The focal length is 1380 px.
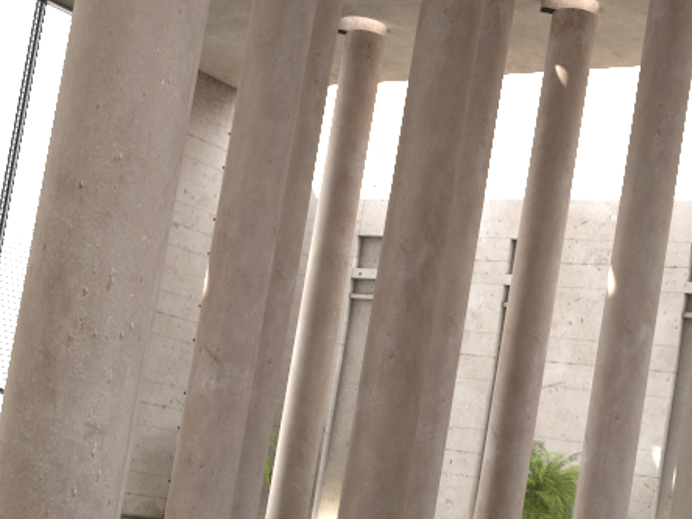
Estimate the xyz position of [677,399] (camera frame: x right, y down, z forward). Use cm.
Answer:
(656, 278, 2732)

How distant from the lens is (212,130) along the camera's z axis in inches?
1306

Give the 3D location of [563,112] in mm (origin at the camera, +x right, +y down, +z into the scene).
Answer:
(3745, -2503, 24209)

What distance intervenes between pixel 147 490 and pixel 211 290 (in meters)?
15.7

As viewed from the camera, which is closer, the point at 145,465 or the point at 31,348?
the point at 31,348

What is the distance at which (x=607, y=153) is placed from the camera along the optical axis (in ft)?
96.3

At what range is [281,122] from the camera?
17383mm

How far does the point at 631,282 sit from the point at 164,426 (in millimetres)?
14631

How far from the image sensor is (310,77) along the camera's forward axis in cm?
2133

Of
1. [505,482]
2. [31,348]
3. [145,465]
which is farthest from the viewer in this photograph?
[145,465]

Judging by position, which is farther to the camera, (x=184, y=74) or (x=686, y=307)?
(x=686, y=307)

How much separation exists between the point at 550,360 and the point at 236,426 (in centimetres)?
1339

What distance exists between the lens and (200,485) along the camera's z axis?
16.6 m

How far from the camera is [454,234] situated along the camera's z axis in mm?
23068

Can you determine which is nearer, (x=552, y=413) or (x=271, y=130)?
(x=271, y=130)

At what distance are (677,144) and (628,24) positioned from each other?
195 inches

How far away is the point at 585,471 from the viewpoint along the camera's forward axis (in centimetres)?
2044

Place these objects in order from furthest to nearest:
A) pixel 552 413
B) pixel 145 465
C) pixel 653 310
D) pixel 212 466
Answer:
pixel 145 465, pixel 552 413, pixel 653 310, pixel 212 466

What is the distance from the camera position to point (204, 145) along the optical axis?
1298 inches

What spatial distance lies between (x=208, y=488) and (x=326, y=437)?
15.6 meters

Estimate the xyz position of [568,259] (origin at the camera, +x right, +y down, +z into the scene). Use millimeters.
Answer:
(4673, 16, 29285)

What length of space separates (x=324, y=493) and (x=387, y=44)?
10382 millimetres

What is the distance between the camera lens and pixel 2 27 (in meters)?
28.3
